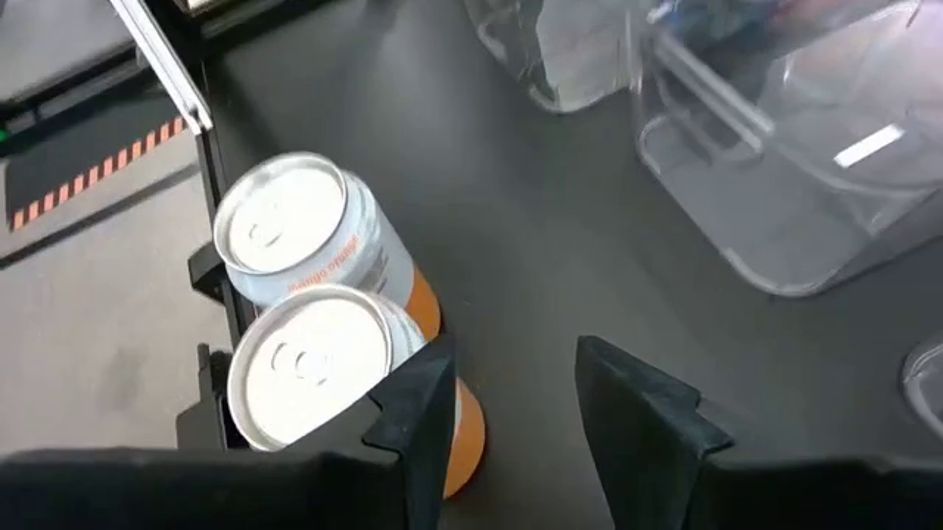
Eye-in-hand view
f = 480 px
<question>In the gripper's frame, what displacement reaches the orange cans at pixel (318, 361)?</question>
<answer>Left: 6.0 centimetres, down: 2.6 centimetres, forward: 3.6 centimetres.</answer>
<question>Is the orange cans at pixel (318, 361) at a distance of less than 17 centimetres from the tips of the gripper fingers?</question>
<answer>Yep.</answer>
